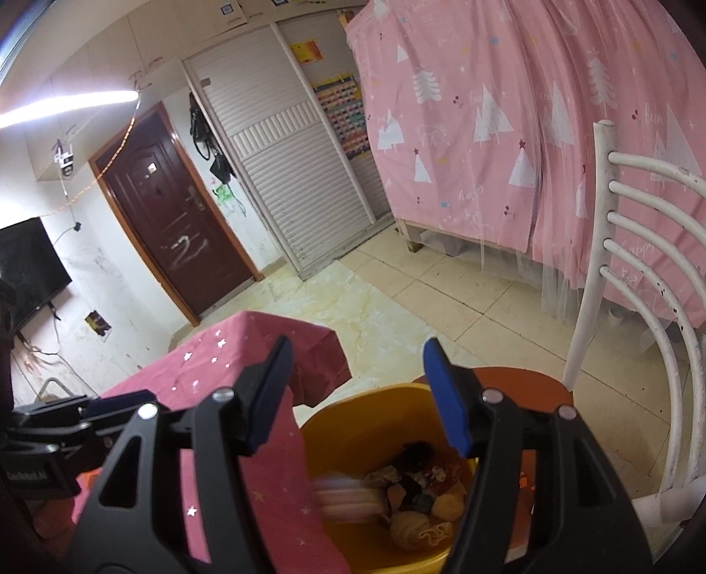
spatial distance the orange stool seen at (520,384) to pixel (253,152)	1.92m
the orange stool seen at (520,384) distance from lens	0.42m
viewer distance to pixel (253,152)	1.64m
